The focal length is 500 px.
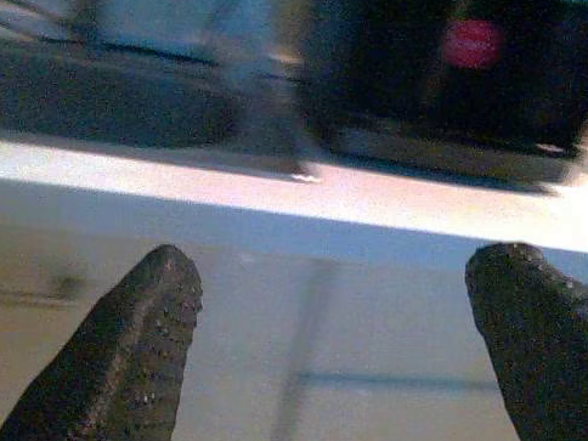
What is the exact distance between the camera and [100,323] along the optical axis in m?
0.072

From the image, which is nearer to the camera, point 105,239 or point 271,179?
point 105,239

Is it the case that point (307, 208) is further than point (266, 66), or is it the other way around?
point (266, 66)

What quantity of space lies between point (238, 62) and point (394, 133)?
0.304 meters

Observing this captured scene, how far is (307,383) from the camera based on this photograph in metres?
0.405

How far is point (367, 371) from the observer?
15.98 inches

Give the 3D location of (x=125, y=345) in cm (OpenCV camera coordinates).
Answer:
(-2.3, 1.7, 6.8)

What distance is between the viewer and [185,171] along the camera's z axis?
0.360 m

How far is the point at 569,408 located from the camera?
0.067 m

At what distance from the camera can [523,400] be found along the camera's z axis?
0.260 feet

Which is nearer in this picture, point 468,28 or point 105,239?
point 105,239

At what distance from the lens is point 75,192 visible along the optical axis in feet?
0.987

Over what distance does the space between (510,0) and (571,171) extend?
18.1cm

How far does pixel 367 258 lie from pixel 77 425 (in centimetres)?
30.4

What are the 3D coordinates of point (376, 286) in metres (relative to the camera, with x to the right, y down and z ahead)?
(0.061, 0.049, 0.364)

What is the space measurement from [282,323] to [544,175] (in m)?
0.312

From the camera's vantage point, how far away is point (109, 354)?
0.066m

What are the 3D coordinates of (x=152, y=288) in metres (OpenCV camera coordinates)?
(-0.024, 0.011, 0.082)

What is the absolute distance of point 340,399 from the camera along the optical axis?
0.418 meters

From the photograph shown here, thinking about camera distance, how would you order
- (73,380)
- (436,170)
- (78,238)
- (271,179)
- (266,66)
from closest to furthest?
1. (73,380)
2. (78,238)
3. (271,179)
4. (436,170)
5. (266,66)

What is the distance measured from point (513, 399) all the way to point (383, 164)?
389mm

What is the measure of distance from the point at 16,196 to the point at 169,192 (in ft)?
0.297

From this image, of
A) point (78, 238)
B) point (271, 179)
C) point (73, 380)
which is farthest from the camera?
point (271, 179)
